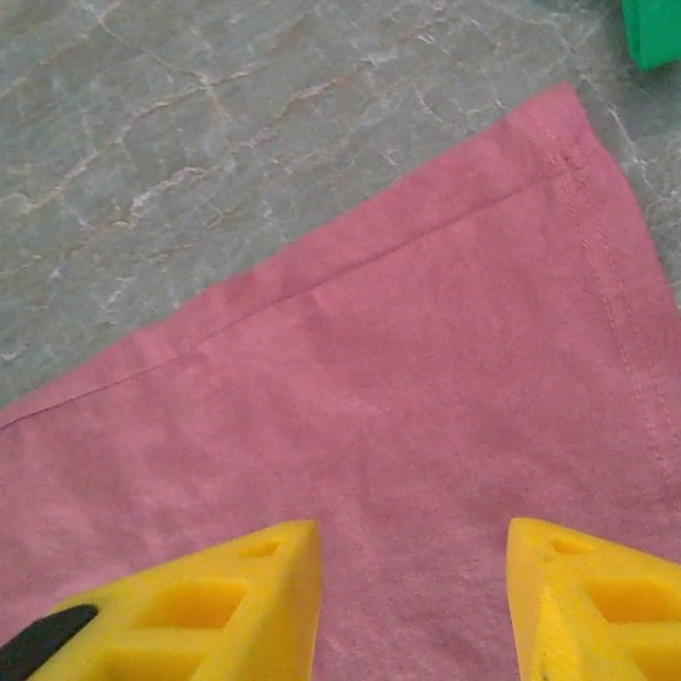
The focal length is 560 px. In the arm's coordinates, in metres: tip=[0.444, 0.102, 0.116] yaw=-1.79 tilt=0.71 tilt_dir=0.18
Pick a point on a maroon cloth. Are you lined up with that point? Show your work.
Maroon cloth: at (467, 358)
Spot straight below the gripper: (505, 495)
Gap right in the picture ≈ -0.012 m
Gap up in the picture ≈ 0.045 m
Picture right, in the arm's axes = (cos(yaw), sin(yaw)) = (cos(-1.79), sin(-1.79)) = (-0.217, -0.976)
Picture up, in the arm's axes = (-sin(yaw), cos(yaw)) = (0.976, -0.217)
Move = gap right · picture right + gap up · picture up = -0.012 · (-0.217, -0.976) + 0.045 · (0.976, -0.217) = (0.047, 0.002) m
Goal = tip + move = (0.444, 0.102) + (0.047, 0.002) = (0.491, 0.104) m
Length of the move = √(0.047² + 0.002²) = 0.047 m
Lined up (within 0.02 m)? 0.047 ≥ 0.02, so no
